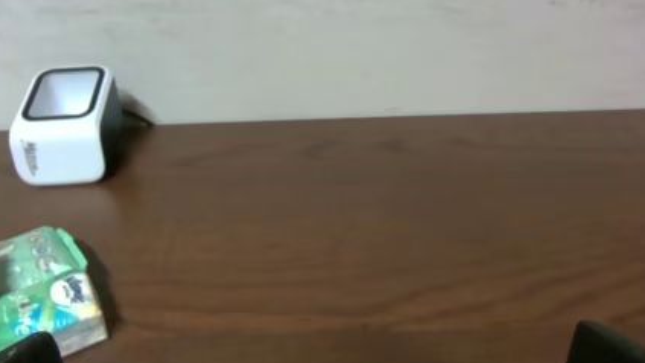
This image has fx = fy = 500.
Q1. What is the depth value of the spot at (116, 258)? A rough figure will do.
A1. roughly 382 mm

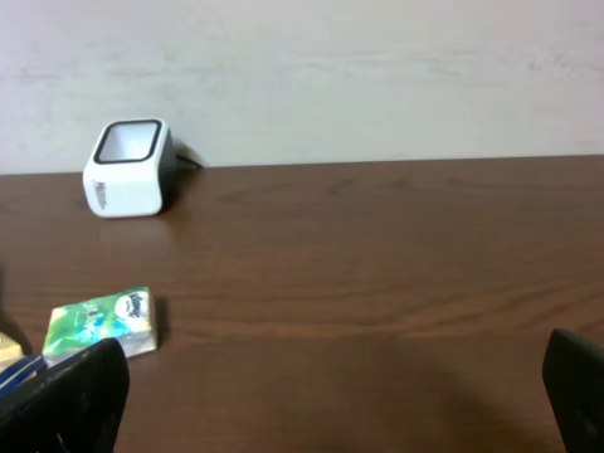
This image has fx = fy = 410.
Q2. What is the depth value of the spot at (113, 120)? A rough figure will do.
A2. roughly 594 mm

